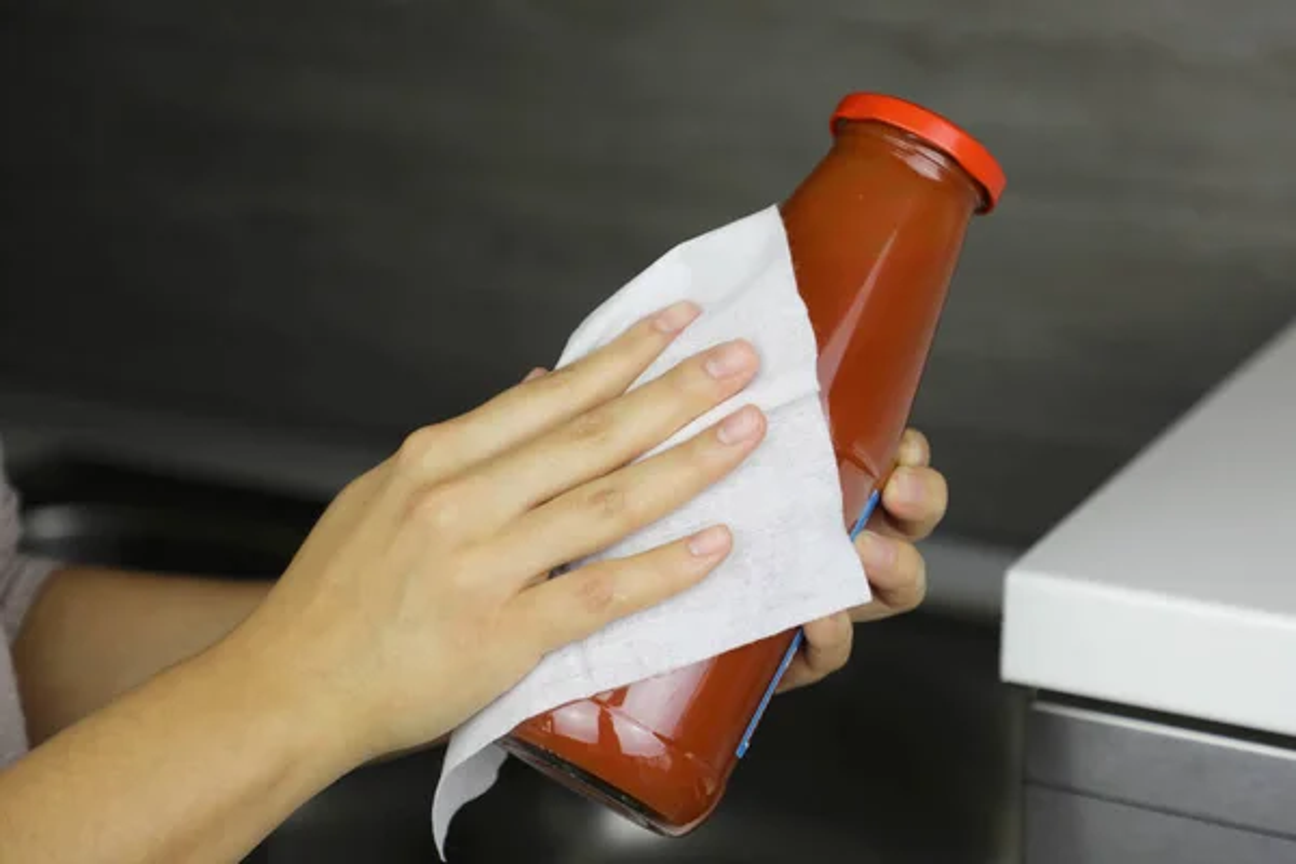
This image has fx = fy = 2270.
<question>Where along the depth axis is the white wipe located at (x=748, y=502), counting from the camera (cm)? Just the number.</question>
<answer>56.5</answer>
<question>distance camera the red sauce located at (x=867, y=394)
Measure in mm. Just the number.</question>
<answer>600</answer>
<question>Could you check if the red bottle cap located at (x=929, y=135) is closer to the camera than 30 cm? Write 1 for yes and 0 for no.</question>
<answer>0</answer>
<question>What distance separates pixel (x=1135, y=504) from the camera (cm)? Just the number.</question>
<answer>59.7</answer>
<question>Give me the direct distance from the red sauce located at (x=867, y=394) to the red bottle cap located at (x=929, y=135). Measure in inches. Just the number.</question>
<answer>2.7</answer>
